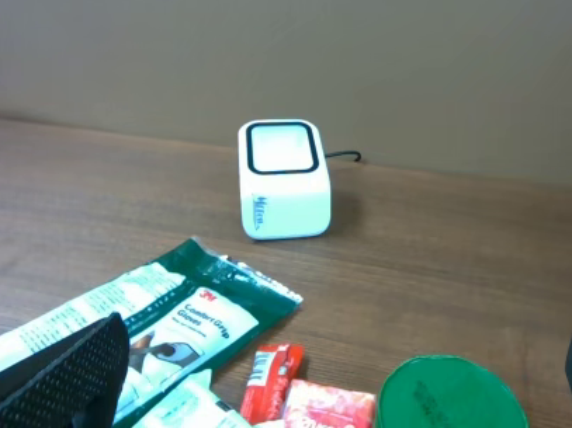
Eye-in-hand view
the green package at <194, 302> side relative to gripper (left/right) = left
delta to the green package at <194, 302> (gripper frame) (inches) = left: 4.8, down: 6.6, forward: 8.2
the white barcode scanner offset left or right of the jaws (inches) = left: 2.5
